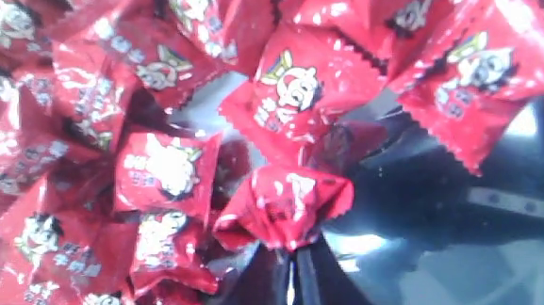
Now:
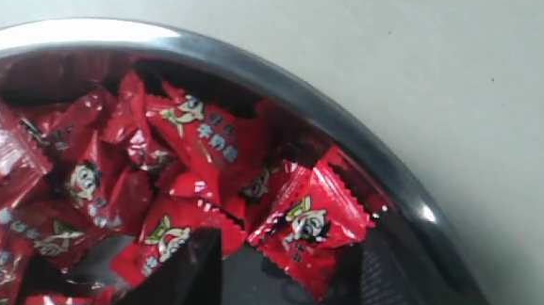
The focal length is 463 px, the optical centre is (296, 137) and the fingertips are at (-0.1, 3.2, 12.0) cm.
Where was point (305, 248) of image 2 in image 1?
[471, 98]
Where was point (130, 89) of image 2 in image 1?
out of view
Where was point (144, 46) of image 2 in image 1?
out of view
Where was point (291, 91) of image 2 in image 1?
out of view
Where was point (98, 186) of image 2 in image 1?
[211, 3]
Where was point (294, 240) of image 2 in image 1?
[459, 87]
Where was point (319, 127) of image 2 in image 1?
out of view
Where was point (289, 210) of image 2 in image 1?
[453, 50]
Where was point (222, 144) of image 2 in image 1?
out of view
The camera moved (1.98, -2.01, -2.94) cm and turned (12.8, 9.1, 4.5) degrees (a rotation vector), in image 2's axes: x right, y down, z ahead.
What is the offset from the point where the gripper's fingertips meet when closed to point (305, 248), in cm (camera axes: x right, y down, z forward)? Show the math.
Match in image 1: (471, 98)
Lens distortion: small
Without the rotation = (471, 98) rotated by (-12.8, -9.1, -4.5) degrees = (392, 191)
Parallax in x = 392 - 305 = 87 px
Pixels from centre = 392 - 296 = 96 px
Depth = (focal length * move right - pixels from centre * move ahead) / parallax = (463 * 1.98 - 96 * (-2.94)) / 87 = (916.74 - (-282.24)) / 87 = 1198.98 / 87 = 13.8 cm
Right of the camera = (x - centre x) * depth / focal length = (305 - 296) * 13.8 / 463 = 0.3 cm
Down from the camera = (y - centre y) * depth / focal length = (248 - 137) * 13.8 / 463 = 3.3 cm
From the fingertips = (right, down, depth) - fingertips = (0.3, 3.3, 13.8) - (-0.1, 3.2, 12.0) = (0.4, 0.1, 1.8) cm
If I closed now, would that point be between the fingertips? no
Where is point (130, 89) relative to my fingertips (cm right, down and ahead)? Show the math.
Match in image 1: out of view, so can't triangulate
Depth ~ 14.0 cm
Right of the camera = (x - centre x) * depth / focal length = (130 - 296) * 14.0 / 463 = -5.0 cm
Down from the camera = (y - centre y) * depth / focal length = (89 - 137) * 14.0 / 463 = -1.5 cm
From the fingertips = (right, down, depth) - fingertips = (-5.0, -1.5, 14.0) - (-0.1, 3.2, 12.0) = (-4.9, -4.7, 2.0) cm
If I closed now, would that point be between the fingertips? no
